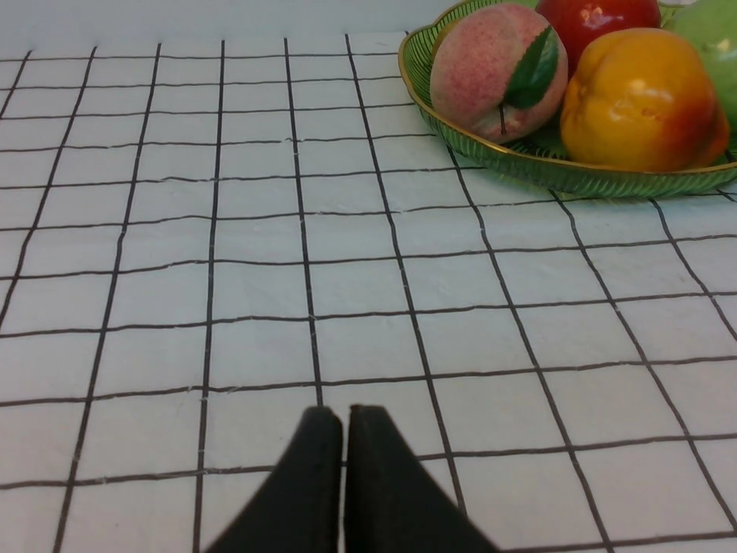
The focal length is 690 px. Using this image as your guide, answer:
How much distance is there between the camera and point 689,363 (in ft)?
1.008

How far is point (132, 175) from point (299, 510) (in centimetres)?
35.3

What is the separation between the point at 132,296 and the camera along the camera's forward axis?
1.058 feet

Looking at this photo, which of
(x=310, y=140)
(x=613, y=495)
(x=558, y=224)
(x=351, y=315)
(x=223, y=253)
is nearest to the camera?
(x=613, y=495)

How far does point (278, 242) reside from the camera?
357 millimetres

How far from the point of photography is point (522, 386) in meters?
0.293

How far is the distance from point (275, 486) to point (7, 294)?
0.927 ft

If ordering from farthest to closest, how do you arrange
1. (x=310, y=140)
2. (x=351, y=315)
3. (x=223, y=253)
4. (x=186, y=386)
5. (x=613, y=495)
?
(x=310, y=140)
(x=223, y=253)
(x=351, y=315)
(x=186, y=386)
(x=613, y=495)

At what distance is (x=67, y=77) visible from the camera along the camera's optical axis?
1.587 ft

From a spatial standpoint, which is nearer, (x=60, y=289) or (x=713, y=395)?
(x=713, y=395)

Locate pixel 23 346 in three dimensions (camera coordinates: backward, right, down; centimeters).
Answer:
(-29.6, -15.1, 3.1)

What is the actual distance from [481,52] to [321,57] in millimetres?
181

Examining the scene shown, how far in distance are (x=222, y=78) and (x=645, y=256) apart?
1.005ft

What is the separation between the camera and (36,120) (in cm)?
43.8

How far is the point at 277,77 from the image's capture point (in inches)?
19.45

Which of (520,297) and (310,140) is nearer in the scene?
(520,297)

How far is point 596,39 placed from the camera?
38.3 centimetres

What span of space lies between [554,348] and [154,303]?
18.3 cm

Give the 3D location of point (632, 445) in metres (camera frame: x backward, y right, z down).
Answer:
(-0.274, 0.102, 0.065)

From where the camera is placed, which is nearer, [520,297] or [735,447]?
[735,447]

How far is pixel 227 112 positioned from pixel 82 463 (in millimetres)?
270

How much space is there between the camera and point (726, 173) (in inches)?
14.05

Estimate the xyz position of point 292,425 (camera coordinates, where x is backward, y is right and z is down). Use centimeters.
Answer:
(-27.2, -3.0, 5.9)
